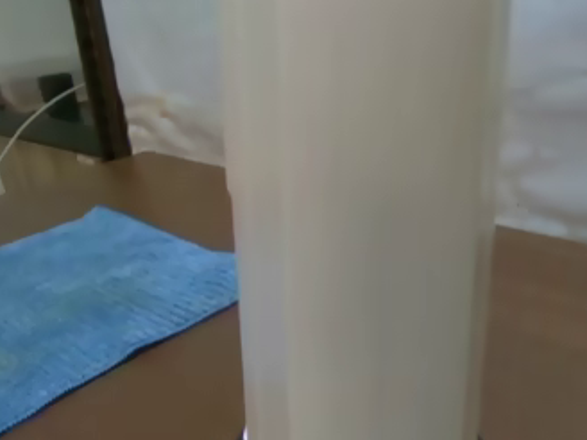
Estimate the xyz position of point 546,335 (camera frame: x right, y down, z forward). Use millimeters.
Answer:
(165, 75, 364)

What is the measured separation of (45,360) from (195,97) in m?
0.466

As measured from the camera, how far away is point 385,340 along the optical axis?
0.170 feet

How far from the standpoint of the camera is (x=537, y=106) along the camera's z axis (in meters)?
0.468

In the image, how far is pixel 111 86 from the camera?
3.049 ft

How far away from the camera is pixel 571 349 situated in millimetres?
346

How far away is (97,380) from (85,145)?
33.09 inches

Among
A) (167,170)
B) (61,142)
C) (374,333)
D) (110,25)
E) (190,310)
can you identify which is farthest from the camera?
(61,142)

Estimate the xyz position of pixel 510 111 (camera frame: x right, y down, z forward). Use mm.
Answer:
(186, -92, 487)

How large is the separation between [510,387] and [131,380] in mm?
236

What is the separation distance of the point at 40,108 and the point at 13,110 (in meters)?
0.150

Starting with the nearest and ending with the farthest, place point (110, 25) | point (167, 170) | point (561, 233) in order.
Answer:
point (561, 233) < point (167, 170) < point (110, 25)

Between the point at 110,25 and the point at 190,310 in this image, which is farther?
the point at 110,25

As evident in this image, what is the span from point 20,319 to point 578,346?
40.9 cm

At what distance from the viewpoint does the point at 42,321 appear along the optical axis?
0.466 metres

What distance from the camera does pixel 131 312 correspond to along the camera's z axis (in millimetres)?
458

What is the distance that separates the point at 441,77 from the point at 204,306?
419mm

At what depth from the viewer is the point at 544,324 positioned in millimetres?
374

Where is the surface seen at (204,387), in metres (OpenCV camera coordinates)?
(-0.054, 0.104, 0.366)

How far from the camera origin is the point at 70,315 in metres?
0.466

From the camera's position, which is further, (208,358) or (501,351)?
(208,358)

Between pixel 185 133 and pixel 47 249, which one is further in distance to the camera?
pixel 185 133

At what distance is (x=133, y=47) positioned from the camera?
0.869 m
